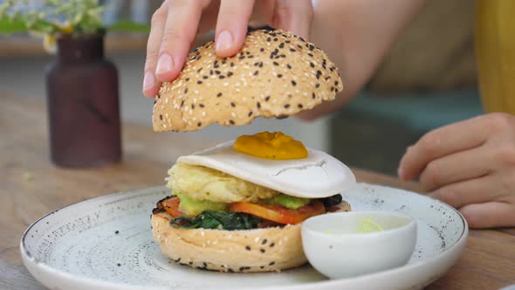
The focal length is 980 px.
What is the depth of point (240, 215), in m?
0.536
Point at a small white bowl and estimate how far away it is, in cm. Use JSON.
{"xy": [355, 246], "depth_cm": 47.3}
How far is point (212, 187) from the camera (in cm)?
53.7
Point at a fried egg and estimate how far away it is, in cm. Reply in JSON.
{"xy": [280, 171], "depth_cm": 53.0}
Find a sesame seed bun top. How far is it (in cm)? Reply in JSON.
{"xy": [246, 84], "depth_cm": 52.5}
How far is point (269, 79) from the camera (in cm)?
52.5
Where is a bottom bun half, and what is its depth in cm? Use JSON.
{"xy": [232, 246], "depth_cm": 51.8}
